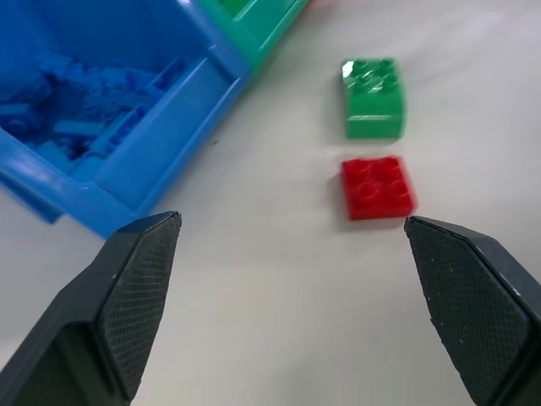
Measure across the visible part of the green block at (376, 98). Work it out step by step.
Physical span ≈ 3.2 cm
Edges: (345, 99), (403, 98)
Apparent span = √((403 - 345)² + (99 - 98)²) = 58 px
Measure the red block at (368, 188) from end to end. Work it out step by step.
Physical span ≈ 3.1 cm
Edges: (344, 190), (410, 185)
Apparent span = √((410 - 344)² + (190 - 185)²) = 66 px
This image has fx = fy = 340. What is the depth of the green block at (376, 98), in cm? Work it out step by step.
Depth = focal length × physical span / apparent span = 340 × 3.2 / 58 = 18.8 cm
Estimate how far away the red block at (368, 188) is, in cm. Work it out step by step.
Depth = focal length × physical span / apparent span = 340 × 3.1 / 66 = 16.0 cm
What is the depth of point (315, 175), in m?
0.190
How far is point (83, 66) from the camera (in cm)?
24.0
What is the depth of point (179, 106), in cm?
16.9
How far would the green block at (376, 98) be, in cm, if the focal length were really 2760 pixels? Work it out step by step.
Depth = focal length × physical span / apparent span = 2760 × 3.2 / 58 = 152.3 cm
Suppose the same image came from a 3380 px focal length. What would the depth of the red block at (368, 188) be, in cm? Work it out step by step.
Depth = focal length × physical span / apparent span = 3380 × 3.1 / 66 = 158.8 cm
